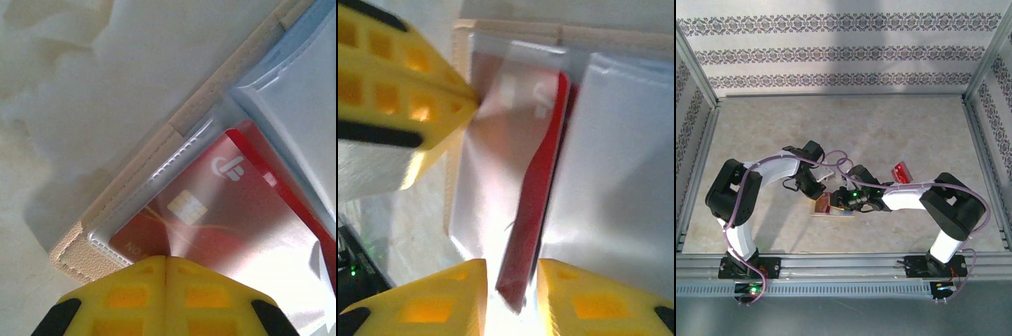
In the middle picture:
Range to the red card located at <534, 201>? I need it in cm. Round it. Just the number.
11
